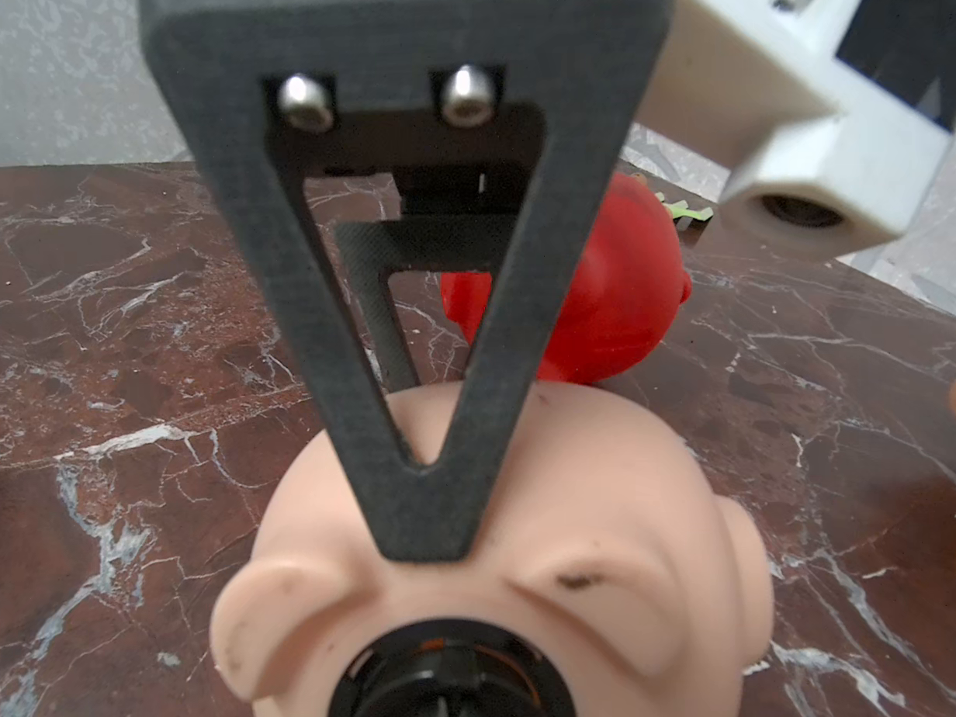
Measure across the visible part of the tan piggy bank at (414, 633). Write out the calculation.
Physical size: about 10.3 cm
Endpoints: (211, 633), (770, 633)
Size in the image = 770 - 211 = 559 px
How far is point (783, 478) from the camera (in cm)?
25.7
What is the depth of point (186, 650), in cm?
16.7
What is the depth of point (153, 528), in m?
0.200
